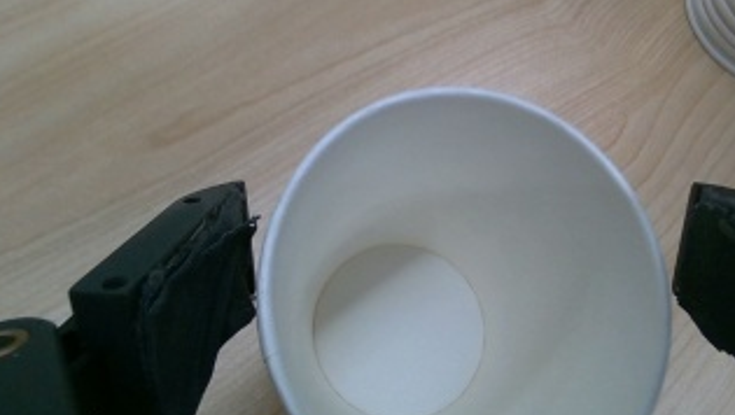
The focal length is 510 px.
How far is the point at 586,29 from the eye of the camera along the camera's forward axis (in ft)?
0.684

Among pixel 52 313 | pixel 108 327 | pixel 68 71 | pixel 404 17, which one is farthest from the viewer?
pixel 404 17

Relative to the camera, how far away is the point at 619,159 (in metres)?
0.188

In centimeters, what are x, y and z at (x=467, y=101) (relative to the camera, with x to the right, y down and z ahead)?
(1.9, -2.0, 9.6)

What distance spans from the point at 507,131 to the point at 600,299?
0.037 metres

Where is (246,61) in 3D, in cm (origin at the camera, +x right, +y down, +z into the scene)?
(-4.3, -5.2, 18.4)

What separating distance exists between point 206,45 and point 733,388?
0.219 metres

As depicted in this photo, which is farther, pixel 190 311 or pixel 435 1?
pixel 435 1

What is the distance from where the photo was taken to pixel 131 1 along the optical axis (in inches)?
7.38

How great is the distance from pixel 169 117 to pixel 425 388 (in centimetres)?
12.0

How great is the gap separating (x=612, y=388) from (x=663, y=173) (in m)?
0.140

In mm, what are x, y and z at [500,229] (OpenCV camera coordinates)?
(32, 5, 118)

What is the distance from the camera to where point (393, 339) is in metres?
0.156

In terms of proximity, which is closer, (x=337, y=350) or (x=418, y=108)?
(x=418, y=108)

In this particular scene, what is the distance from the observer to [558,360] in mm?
96

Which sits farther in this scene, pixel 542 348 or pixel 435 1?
pixel 435 1

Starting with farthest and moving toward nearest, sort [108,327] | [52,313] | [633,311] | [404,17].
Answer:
[404,17], [52,313], [633,311], [108,327]

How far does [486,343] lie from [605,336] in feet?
0.225

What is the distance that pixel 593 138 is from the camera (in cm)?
19.0

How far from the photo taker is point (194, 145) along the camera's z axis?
0.562ft

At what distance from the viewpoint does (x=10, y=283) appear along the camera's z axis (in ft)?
0.496

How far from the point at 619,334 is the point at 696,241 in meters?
0.022

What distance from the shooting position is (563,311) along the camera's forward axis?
0.100 meters
